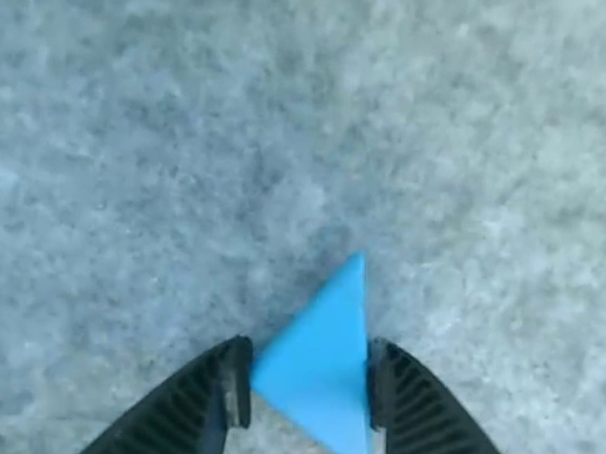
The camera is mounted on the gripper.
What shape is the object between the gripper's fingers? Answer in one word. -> Triangle
The light blue triangle @ (x=326, y=329) — depth? Use centimetres. Format: JSON -> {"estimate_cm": 12.1}
Can you tell how far pixel (x=291, y=261) is from the camera? Use centimetres. Format: JSON -> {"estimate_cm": 12.9}
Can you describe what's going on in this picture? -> Two dark gripper fingers reach in from the bottom edge, on either side of a bright blue triangular piece. Beneath them is a mottled grey surface, and the rest of it is empty.
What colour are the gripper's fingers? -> Dark grey or black
